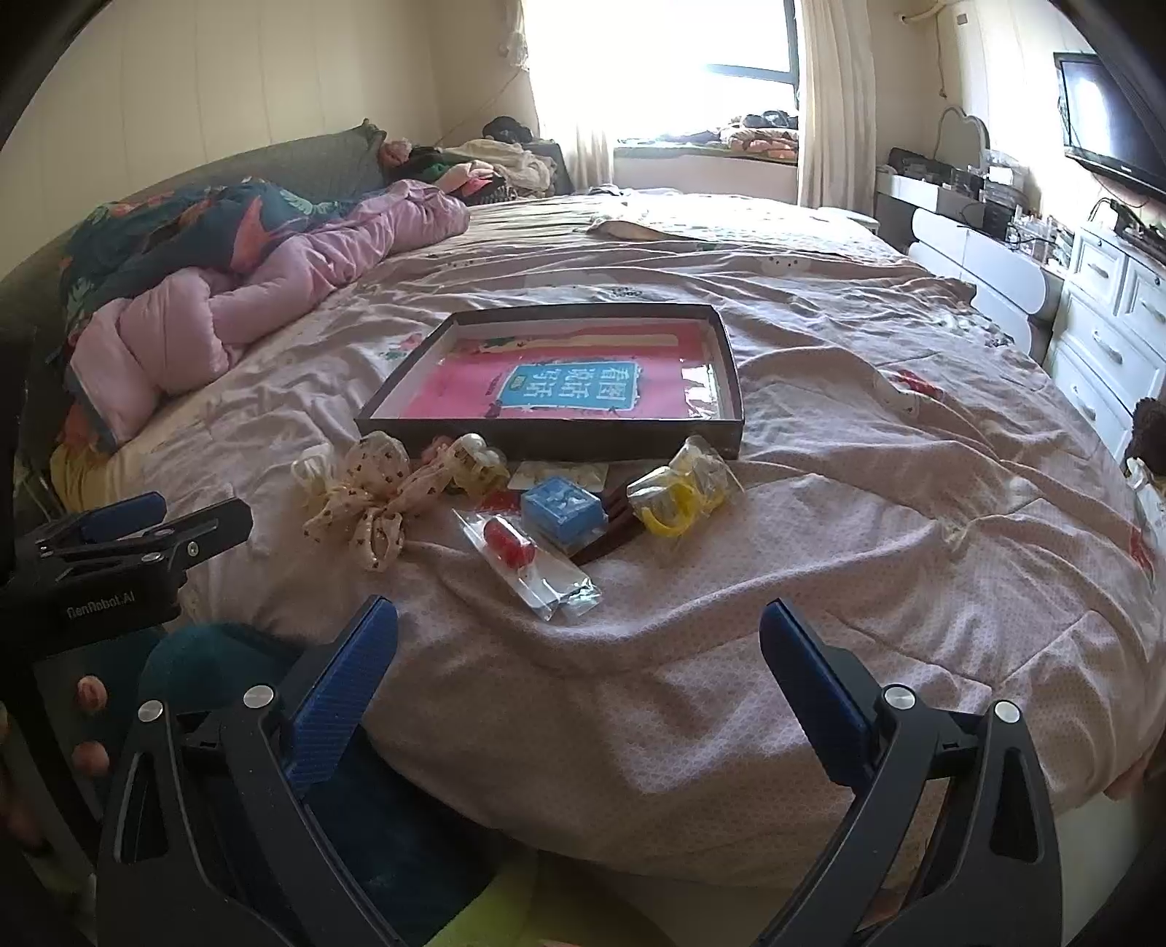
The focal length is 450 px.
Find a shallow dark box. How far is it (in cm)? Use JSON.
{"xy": [524, 438], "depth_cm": 31.3}
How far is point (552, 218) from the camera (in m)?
1.206
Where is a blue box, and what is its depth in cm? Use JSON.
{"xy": [556, 508], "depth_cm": 24.5}
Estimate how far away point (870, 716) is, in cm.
6.1
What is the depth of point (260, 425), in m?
0.400
